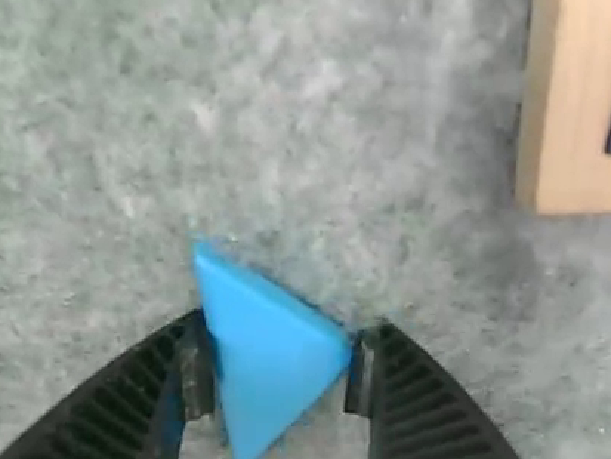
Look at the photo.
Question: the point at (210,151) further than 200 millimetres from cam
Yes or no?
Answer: no

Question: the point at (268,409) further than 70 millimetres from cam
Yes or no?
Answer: yes

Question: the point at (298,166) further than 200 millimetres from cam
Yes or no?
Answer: no

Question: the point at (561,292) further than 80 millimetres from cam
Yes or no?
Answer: yes

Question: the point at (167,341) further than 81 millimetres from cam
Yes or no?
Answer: yes

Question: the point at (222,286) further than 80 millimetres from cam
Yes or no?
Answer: yes

